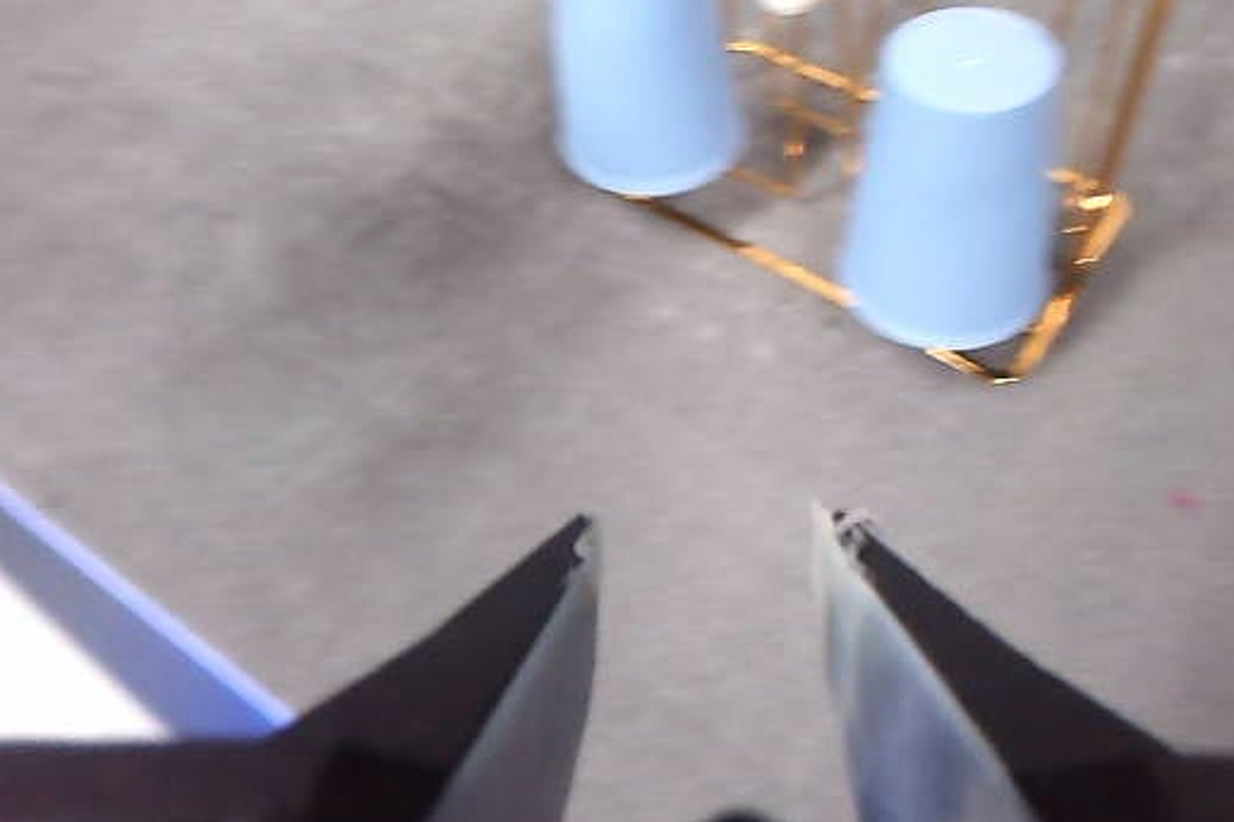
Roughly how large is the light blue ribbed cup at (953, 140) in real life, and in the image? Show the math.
True size ≈ 12.3 cm
Edges: (944, 345), (960, 8)
Size in pixels = √((960 − 944)² + (345 − 8)²) = 337 px
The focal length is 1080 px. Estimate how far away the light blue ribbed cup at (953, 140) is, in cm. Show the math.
Distance = focal length × true size / size in pixels = 1080 × 12.3 / 337 = 39.4 cm
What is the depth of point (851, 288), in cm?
42.6
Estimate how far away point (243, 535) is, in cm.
42.3
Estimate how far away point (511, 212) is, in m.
0.52
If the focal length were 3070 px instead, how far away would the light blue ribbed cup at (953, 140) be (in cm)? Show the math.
Distance = focal length × true size / size in pixels = 3070 × 12.3 / 337 = 112.1 cm
